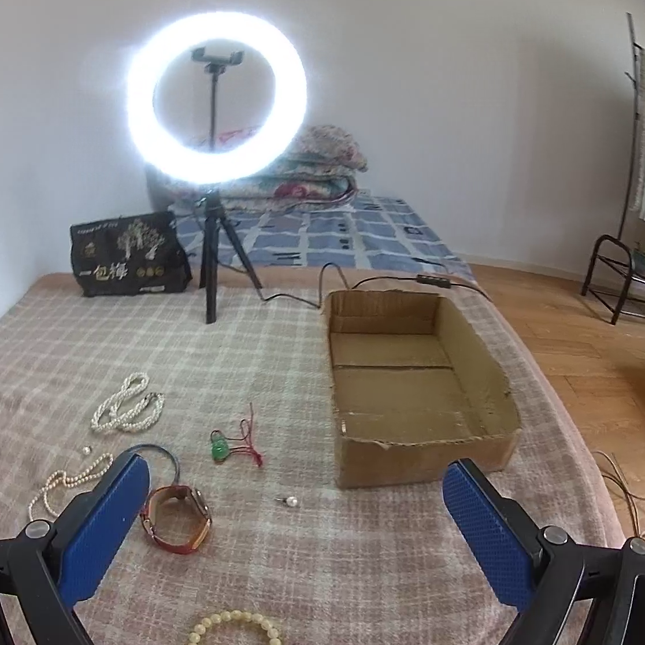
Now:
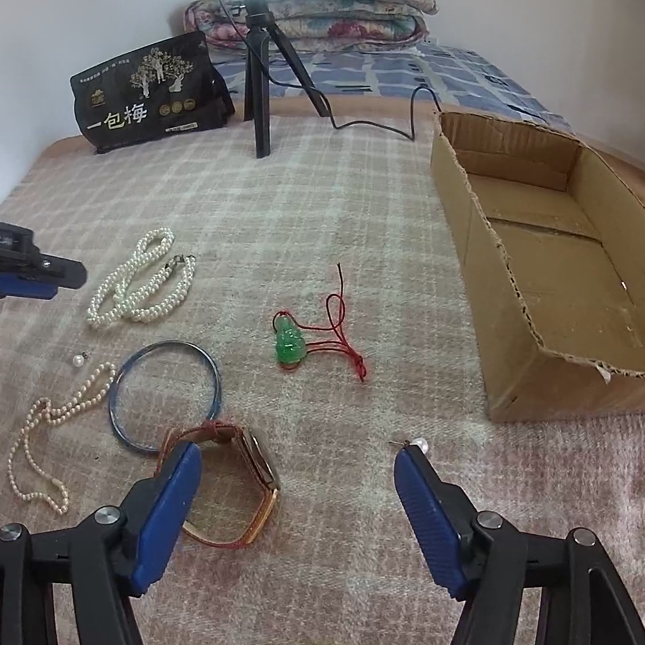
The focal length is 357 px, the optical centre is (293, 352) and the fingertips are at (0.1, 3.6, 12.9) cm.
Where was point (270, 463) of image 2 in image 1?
[206, 506]
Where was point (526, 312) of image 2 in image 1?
[337, 420]
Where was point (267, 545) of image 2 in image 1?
[204, 553]
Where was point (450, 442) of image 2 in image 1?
[312, 499]
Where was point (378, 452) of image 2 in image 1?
[268, 504]
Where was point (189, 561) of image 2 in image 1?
[158, 562]
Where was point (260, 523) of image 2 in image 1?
[199, 538]
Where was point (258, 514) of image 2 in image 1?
[198, 532]
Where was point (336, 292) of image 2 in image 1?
[247, 419]
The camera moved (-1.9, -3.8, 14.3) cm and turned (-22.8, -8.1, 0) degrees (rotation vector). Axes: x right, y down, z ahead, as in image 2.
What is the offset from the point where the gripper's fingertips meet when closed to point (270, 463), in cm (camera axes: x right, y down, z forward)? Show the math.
Same point in image 1: (206, 506)
Lens distortion: too large to triangulate
Estimated depth ≈ 16.5 cm
Right of the camera ≈ -1.1 cm
Down from the camera ≈ 5.3 cm
Offset = (right, down, depth) − fingertips = (-1.1, 5.3, 16.5) − (0.1, 3.6, 12.9) = (-1.2, 1.7, 3.6) cm
If I closed now, would that point be between the fingertips? no
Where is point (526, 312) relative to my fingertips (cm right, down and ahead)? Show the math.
Same point in image 1: (337, 420)
Lens distortion: too large to triangulate
Estimated depth ≈ 11.8 cm
Right of the camera ≈ 9.2 cm
Down from the camera ≈ -1.6 cm
Offset = (right, down, depth) − fingertips = (9.2, -1.6, 11.8) − (0.1, 3.6, 12.9) = (9.1, -5.2, -1.1) cm
If I closed now, would that point be between the fingertips? no
